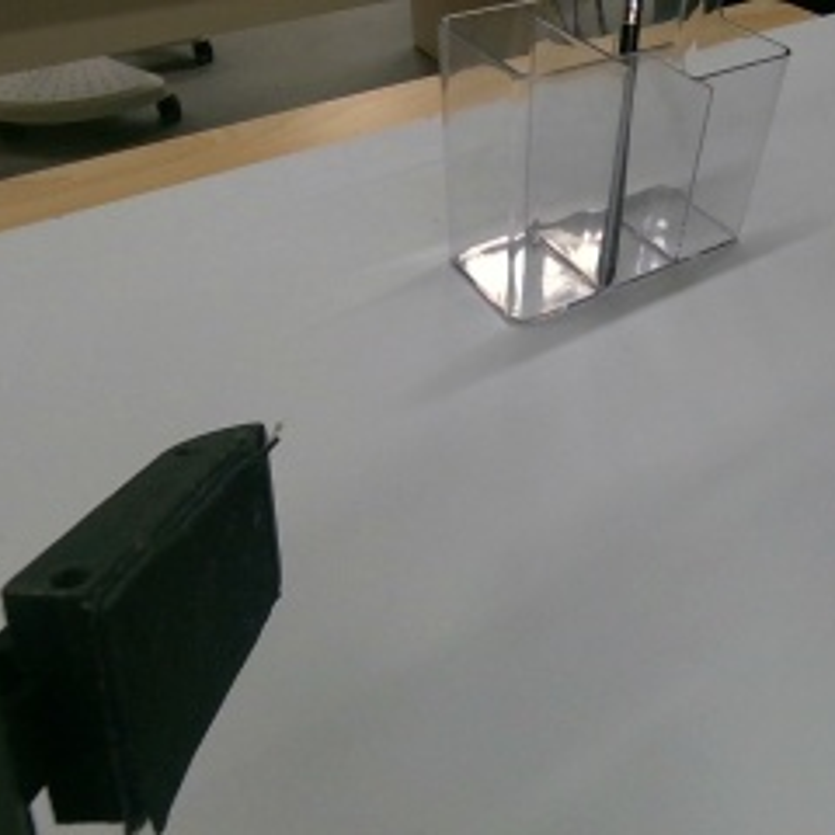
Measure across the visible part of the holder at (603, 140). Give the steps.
Real span ~ 13.0 cm
Edge pixels: (446, 163), (755, 156)
Span in pixels = sqrt((755 - 446)**2 + (163 - 156)**2) = 309 px
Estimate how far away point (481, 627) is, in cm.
21.2
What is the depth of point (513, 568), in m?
0.226
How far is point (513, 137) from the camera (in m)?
0.249
